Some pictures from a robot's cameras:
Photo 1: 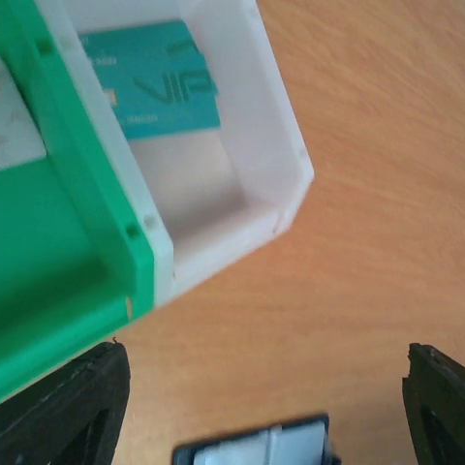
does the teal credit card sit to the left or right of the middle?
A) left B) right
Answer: A)
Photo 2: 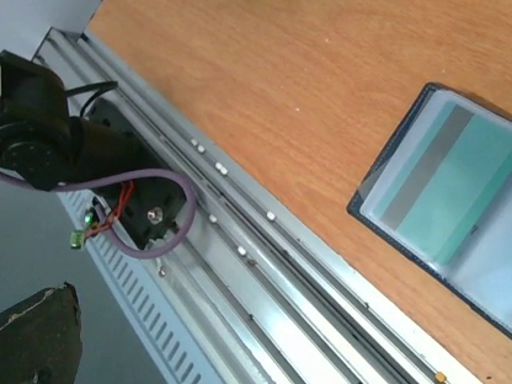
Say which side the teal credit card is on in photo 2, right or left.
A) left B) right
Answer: B)
